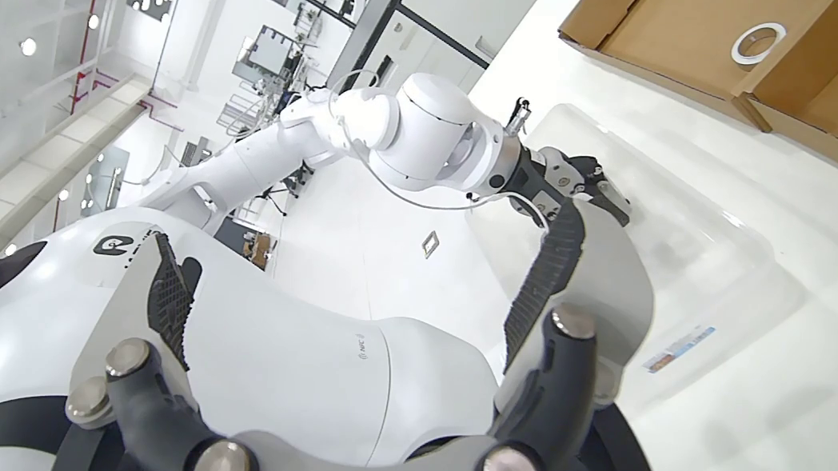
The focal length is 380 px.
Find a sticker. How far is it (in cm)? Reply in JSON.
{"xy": [687, 342], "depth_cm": 33.2}
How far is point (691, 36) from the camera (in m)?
0.43
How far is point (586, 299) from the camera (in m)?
0.07
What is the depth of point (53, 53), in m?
4.42
